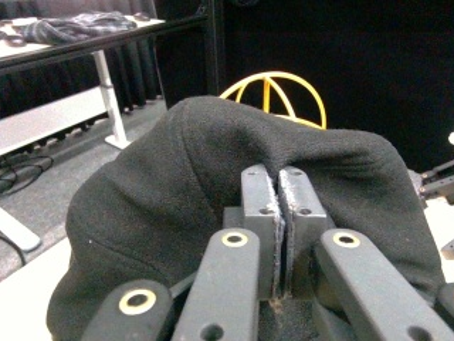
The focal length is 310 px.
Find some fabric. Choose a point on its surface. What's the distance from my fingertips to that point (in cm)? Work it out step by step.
Where the fingertips would meet: at (270, 191), depth ≈ 11.4 cm
Fabric: at (50, 31), depth ≈ 99.8 cm
Forward = object depth - fingertip depth = 99.8 - 11.4 = 88.4 cm
Right of the fingertips ≈ -64.3 cm
Down from the fingertips ≈ -46.1 cm
Straight-line distance = √(forward² + right² + down²) = √(88.4² + (-64.3)² + (-46.1)²) = 118.6 cm
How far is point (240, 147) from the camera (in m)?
0.11
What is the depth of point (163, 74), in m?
1.59
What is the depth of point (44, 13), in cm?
155.0
